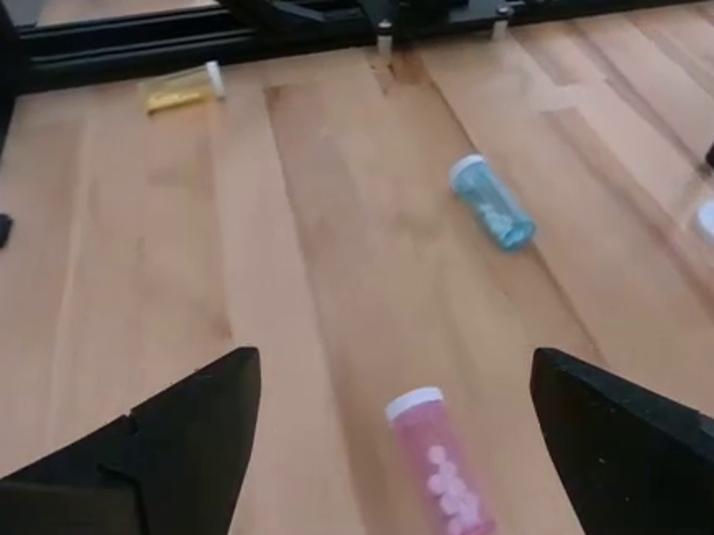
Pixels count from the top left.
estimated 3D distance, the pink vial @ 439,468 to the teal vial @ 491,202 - 166 mm.
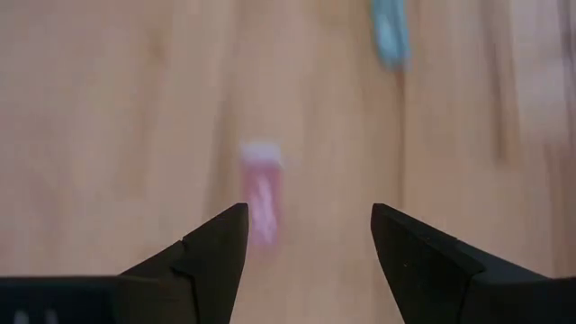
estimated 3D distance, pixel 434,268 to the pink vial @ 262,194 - 139 mm.
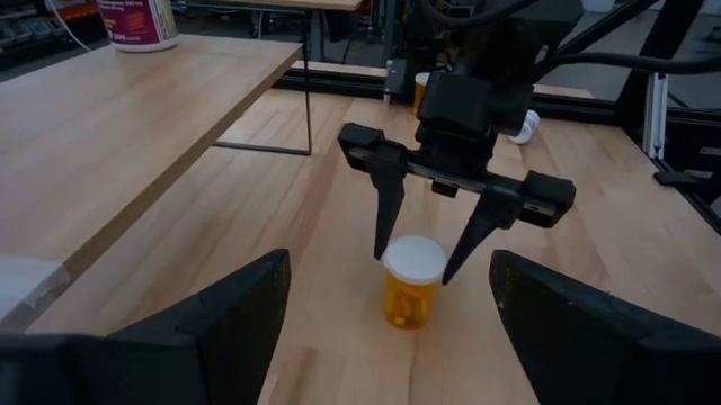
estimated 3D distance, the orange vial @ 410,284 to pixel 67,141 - 240 mm.
